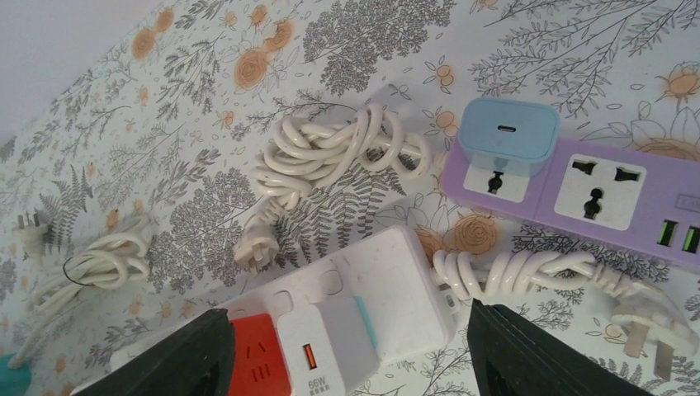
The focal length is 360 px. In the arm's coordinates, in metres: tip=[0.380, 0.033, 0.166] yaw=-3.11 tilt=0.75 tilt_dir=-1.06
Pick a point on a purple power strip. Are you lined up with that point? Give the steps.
Purple power strip: at (669, 195)
Spot straight below the gripper: (453, 296)
Error right in the image ≈ 0.109 m
Error up in the image ≈ 0.050 m
Image right, in the arm's axes = (cos(yaw), sin(yaw)) = (cos(-3.11), sin(-3.11)) = (-1.000, -0.032)
Image up, in the arm's axes = (-sin(yaw), cos(yaw)) = (0.032, -1.000)
Move = error right × image right + error up × image up = 0.109 × (-1.000, -0.032) + 0.050 × (0.032, -1.000) = (-0.107, -0.053) m
Target = tip + move = (0.380, 0.033) + (-0.107, -0.053) = (0.273, -0.020) m
Distance to move = √((-0.107)² + (-0.053)²) = 0.119 m
Lined up (within 0.02 m)? 0.119 ≥ 0.02, so no
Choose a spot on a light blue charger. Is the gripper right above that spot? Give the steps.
Light blue charger: at (508, 129)
Spot straight below the gripper: (453, 296)
Error right in the image ≈ 0.042 m
Error up in the image ≈ 0.079 m
Image right, in the arm's axes = (cos(yaw), sin(yaw)) = (cos(-3.11), sin(-3.11)) = (-1.000, -0.032)
Image up, in the arm's axes = (-sin(yaw), cos(yaw)) = (0.032, -1.000)
Move = error right × image right + error up × image up = 0.042 × (-1.000, -0.032) + 0.079 × (0.032, -1.000) = (-0.039, -0.080) m
Target = tip + move = (0.380, 0.033) + (-0.039, -0.080) = (0.341, -0.047) m
Distance to move = √((-0.039)² + (-0.080)²) = 0.089 m
Lined up (within 0.02 m)? 0.089 ≥ 0.02, so no
